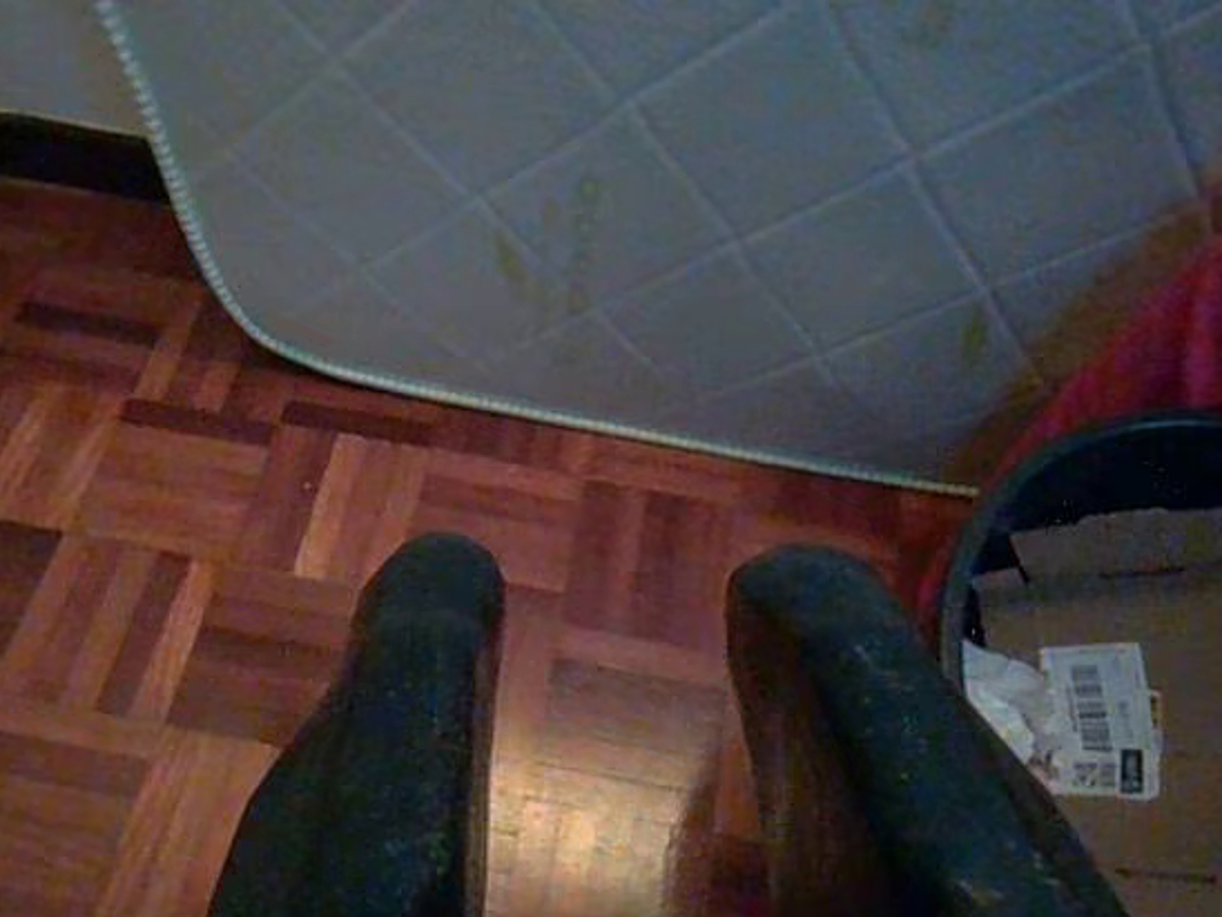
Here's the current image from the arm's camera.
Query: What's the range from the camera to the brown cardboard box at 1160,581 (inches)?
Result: Approx. 17.9 inches.
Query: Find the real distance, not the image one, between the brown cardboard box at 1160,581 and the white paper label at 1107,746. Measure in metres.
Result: Approx. 0.089 metres.
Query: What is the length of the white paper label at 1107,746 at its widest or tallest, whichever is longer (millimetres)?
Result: Approx. 76 millimetres.
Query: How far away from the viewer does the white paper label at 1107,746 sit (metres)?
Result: Approx. 0.465 metres.
